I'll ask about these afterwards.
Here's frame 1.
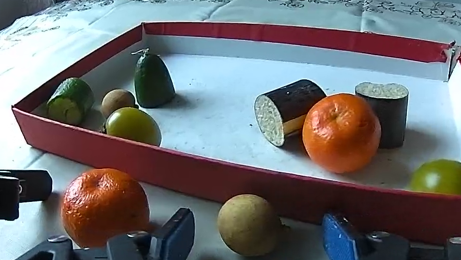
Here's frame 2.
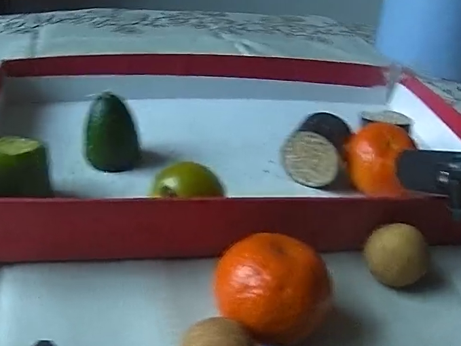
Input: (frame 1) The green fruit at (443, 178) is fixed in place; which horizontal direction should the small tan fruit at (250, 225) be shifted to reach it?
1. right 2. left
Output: 1
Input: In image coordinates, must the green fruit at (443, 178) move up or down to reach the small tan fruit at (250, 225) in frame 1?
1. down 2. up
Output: 1
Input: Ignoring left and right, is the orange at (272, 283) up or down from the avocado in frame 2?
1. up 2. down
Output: 2
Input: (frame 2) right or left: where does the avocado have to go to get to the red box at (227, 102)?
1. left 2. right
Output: 2
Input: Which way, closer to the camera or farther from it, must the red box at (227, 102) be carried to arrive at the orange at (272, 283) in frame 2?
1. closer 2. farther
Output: 1
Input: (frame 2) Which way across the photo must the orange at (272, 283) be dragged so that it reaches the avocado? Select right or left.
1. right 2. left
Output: 2
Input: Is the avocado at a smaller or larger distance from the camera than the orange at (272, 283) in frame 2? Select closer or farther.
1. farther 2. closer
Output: 1
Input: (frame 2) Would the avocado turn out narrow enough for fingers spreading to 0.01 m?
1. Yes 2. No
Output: 2
